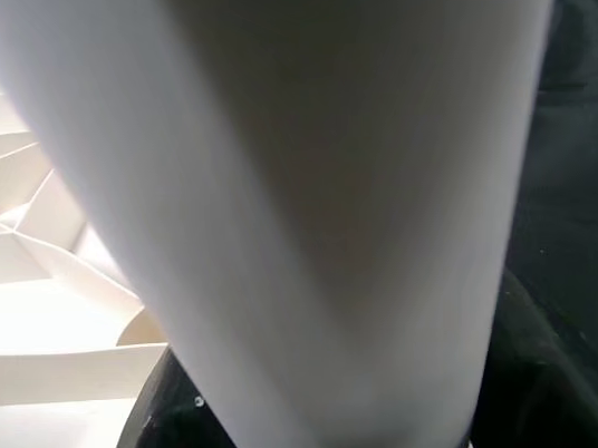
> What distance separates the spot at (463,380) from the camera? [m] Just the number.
0.059
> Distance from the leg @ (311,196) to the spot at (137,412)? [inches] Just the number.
1.6
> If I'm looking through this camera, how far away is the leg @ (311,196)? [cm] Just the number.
5.0
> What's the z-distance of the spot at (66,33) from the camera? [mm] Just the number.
45
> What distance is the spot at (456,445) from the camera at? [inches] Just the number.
2.5
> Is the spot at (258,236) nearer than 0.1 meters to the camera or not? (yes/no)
yes
